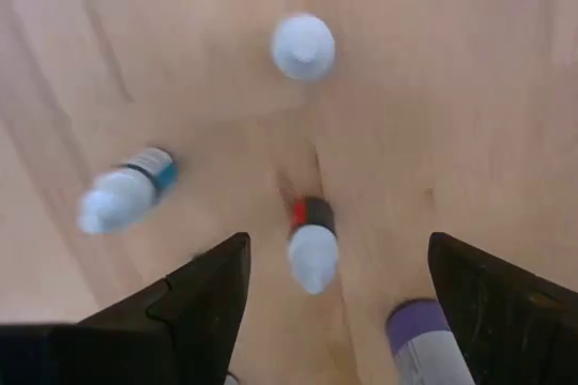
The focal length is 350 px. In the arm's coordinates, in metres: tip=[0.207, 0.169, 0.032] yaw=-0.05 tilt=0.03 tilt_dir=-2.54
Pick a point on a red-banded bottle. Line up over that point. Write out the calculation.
Red-banded bottle: at (310, 245)
Spot straight below the gripper: (342, 199)
Gap right in the picture ≈ -0.012 m
Gap up in the picture ≈ -0.003 m
Picture right, in the arm's axes = (cos(yaw), sin(yaw)) = (cos(-0.05), sin(-0.05)) = (0.999, -0.050)
Picture up, in the arm's axes = (-sin(yaw), cos(yaw)) = (0.050, 0.999)
Move = gap right × picture right + gap up × picture up = -0.012 × (0.999, -0.050) + (-0.003) × (0.050, 0.999) = (-0.012, -0.002) m
Target = tip + move = (0.207, 0.169) + (-0.012, -0.002) = (0.195, 0.167) m
Distance to move = √((-0.012)² + (-0.002)²) = 0.012 m
Lined up to begin with (within 0.02 m)? 0.012 < 0.02, so yes
